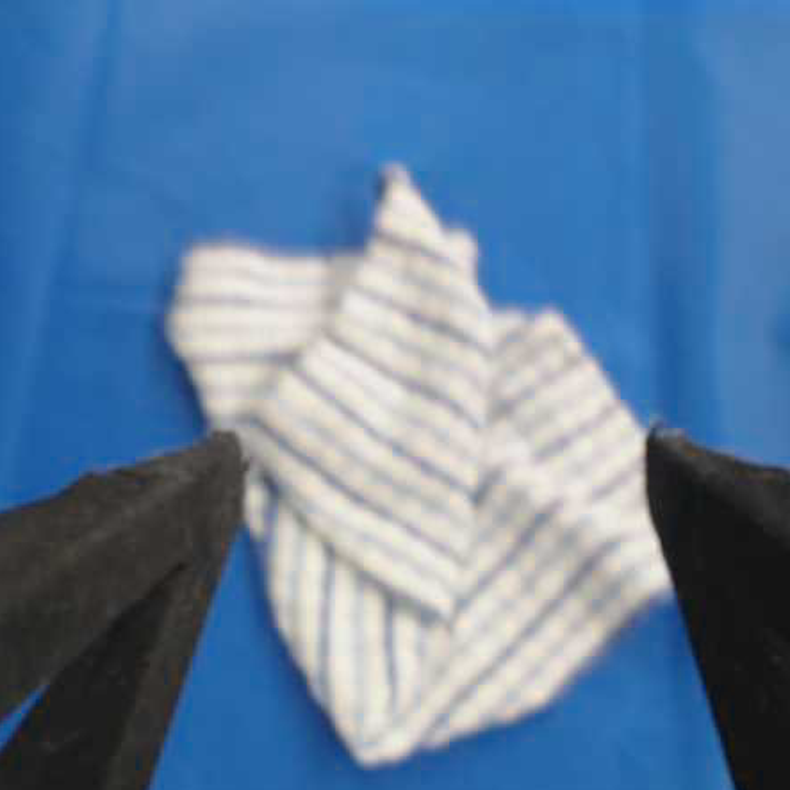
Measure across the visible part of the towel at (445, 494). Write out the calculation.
Real size ~ 22.2 cm
Endpoints: (348, 251), (533, 711)
Apparent size = sqrt((533 - 348)**2 + (711 - 251)**2) = 496 px
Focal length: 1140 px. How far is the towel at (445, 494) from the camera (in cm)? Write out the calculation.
Distance = focal length * real size / apparent size = 1140 * 22.2 / 496 = 51.0 cm
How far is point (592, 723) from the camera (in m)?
0.461
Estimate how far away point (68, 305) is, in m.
0.523
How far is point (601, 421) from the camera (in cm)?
50.5
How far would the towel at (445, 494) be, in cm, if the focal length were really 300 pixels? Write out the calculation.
Distance = focal length * real size / apparent size = 300 * 22.2 / 496 = 13.4 cm
